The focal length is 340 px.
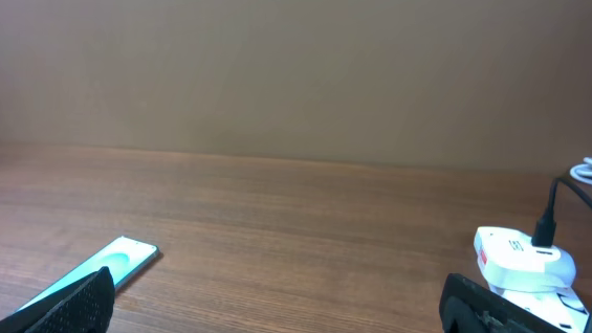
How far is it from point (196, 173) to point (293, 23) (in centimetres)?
30.4

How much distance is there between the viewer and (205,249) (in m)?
0.406

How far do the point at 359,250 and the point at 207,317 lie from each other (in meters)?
0.185

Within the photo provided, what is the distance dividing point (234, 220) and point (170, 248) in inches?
3.61

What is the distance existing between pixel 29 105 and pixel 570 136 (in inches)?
40.85

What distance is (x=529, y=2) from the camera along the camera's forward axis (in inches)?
18.73

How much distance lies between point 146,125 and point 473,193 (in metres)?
0.611

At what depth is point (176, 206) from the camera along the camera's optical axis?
0.500 metres

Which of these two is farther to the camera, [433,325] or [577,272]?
[577,272]

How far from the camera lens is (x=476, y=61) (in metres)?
0.519

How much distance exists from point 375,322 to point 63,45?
29.04 inches

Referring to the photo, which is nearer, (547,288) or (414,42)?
(547,288)

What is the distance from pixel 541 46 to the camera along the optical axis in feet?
1.622

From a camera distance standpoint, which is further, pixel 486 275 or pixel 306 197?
pixel 306 197

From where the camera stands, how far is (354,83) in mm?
568

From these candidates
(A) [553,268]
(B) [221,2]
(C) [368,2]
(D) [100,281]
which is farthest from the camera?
(B) [221,2]

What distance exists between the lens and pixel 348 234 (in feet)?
1.419

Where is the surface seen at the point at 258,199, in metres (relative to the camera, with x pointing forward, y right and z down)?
(0.515, -0.058, 0.050)

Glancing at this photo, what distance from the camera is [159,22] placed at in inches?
23.16

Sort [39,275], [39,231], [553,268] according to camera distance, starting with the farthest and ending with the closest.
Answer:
[39,231]
[39,275]
[553,268]

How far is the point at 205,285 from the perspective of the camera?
0.354 meters

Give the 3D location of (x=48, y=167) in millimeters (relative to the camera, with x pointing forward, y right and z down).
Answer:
(638, -487, 1)

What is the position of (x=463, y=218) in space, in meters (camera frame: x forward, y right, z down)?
(0.462, 0.222, 0.069)
